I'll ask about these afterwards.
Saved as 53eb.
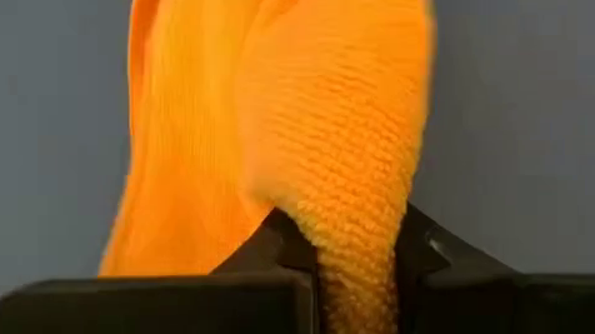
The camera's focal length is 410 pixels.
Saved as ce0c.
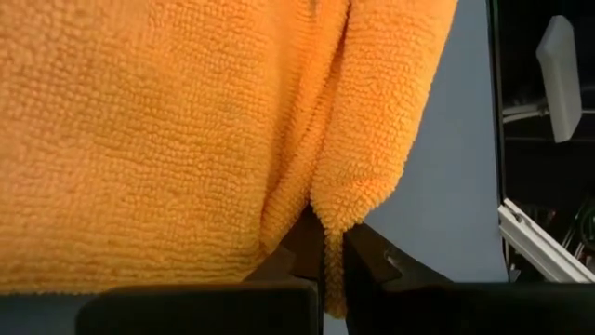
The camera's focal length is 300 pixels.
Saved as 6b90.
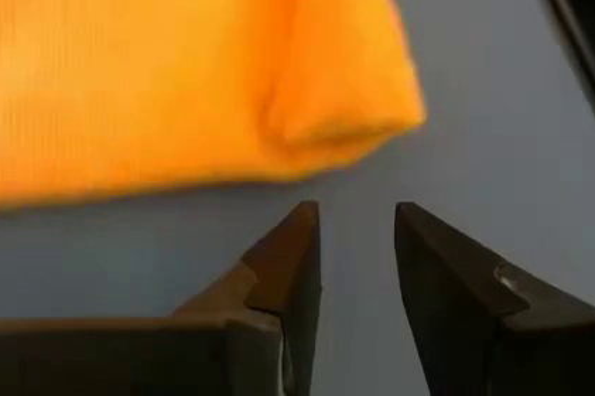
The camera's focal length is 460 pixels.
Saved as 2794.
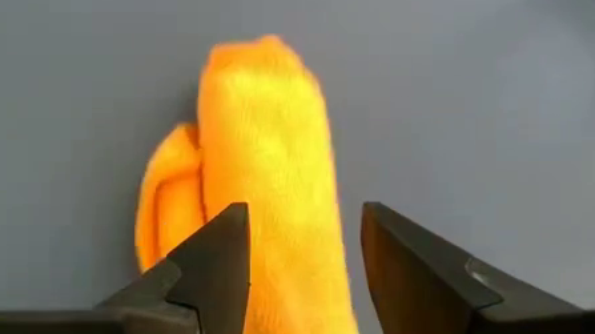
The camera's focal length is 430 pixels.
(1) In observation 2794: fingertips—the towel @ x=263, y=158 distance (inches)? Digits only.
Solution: 1.9
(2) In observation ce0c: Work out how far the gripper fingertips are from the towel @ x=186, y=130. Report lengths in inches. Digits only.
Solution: 2.3
